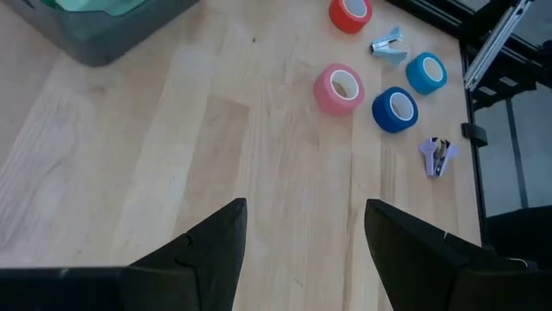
**Question:** How far is the surface at column 335, row 18 located from the surface at column 537, row 162? I need it in centimeters. Answer in a sentence.
**Answer:** The Euclidean distance from the surface at column 335, row 18 to the surface at column 537, row 162 measures 248.6 centimetres.

**Question:** Are the camera and the surface at column 537, row 162 separated by more than 95 centimetres?
**Answer:** Yes

**Question:** How far does the camera sit from the surface at column 323, row 20? I need it in centimeters. Answer in a sentence.
**Answer:** The camera sees the surface at column 323, row 20 at a depth of 40.7 centimetres.

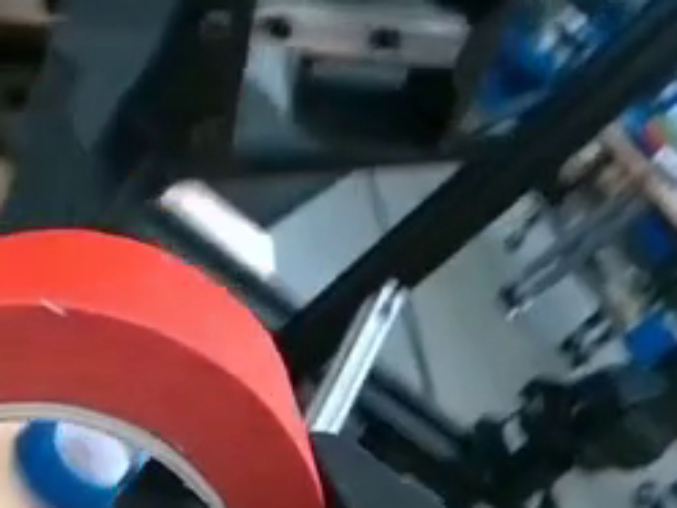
**Question:** How far is the surface at column 659, row 329 located from the surface at column 520, row 176? I need it in centimeters. Answer in a sentence.
**Answer:** The Euclidean distance from the surface at column 659, row 329 to the surface at column 520, row 176 measures 407.3 centimetres.

**Question:** Are the camera and the surface at column 659, row 329 separated by more than 900 centimetres?
**Answer:** No

**Question:** How far does the camera sit from the surface at column 462, row 102? I need it in centimeters. Answer in a sentence.
**Answer:** The camera sees the surface at column 462, row 102 at a depth of 18.2 centimetres.

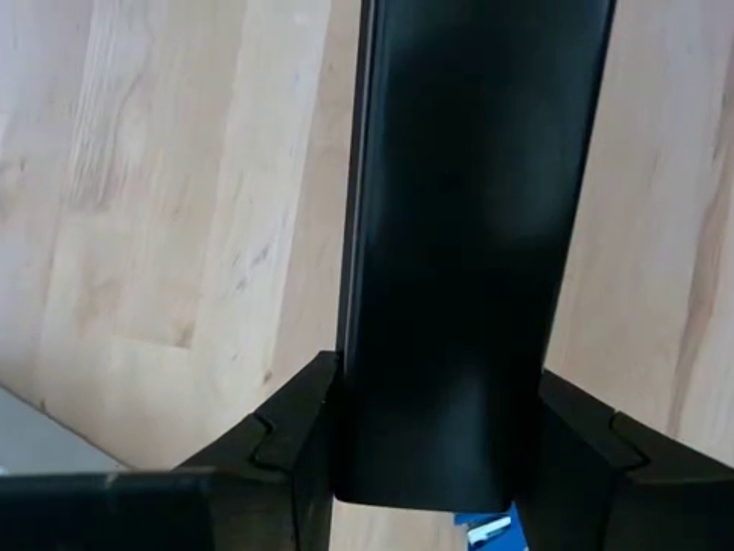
**Question:** How far is the surface at column 430, row 236 located from the surface at column 272, row 302? I need it in centimeters. Answer in a sentence.
**Answer:** The Euclidean distance from the surface at column 430, row 236 to the surface at column 272, row 302 measures 19.0 centimetres.

**Question:** Are the camera and the surface at column 572, row 430 separated by more than 3 centimetres?
**Answer:** Yes

**Question:** How far does the camera sit from the surface at column 477, row 198? I need it in centimeters. Answer in a sentence.
**Answer:** The camera sees the surface at column 477, row 198 at a depth of 7.3 centimetres.

